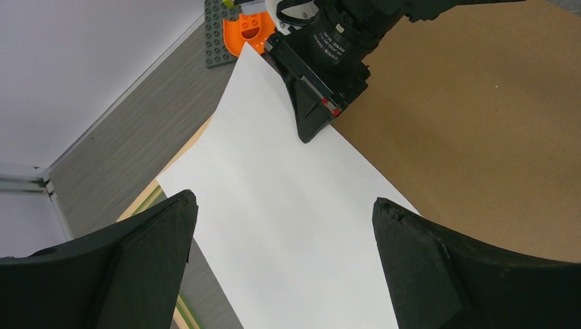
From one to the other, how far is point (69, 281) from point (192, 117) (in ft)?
1.553

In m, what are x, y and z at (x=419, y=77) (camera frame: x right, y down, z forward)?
(0.173, -0.118, 0.394)

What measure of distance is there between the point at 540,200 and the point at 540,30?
206 millimetres

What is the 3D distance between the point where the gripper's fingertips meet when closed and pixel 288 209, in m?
0.270

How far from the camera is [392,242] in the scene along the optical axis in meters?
0.118

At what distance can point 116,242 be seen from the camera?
8.3 cm

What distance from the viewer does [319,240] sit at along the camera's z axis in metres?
0.399

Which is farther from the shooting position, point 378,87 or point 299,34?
point 378,87

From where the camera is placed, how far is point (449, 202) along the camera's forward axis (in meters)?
0.363

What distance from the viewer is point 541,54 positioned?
35.2 centimetres

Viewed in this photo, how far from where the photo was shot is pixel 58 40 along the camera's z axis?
446mm

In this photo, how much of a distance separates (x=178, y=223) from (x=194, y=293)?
396mm

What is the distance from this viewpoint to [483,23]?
1.237 ft

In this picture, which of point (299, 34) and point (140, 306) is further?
point (299, 34)

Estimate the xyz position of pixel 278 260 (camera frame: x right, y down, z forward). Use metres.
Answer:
(-0.017, 0.133, 0.414)

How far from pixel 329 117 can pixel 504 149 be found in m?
0.223

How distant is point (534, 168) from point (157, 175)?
0.545 meters

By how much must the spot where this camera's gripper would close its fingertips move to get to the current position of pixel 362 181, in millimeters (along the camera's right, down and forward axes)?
(98, 3, 237)

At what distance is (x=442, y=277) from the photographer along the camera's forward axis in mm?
81

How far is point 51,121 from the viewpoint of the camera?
54.9cm

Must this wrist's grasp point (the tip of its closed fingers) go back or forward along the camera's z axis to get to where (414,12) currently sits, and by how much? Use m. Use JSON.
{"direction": "forward", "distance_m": 0.028}

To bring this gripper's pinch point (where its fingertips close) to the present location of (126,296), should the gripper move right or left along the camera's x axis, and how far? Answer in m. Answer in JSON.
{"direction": "left", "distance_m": 0.044}

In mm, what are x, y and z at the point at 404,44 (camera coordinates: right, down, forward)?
(157, -166, 406)

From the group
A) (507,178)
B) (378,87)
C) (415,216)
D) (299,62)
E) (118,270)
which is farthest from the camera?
(378,87)

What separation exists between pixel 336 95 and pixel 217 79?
11.69 inches

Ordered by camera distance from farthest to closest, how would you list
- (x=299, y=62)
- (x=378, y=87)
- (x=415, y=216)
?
(x=378, y=87), (x=299, y=62), (x=415, y=216)
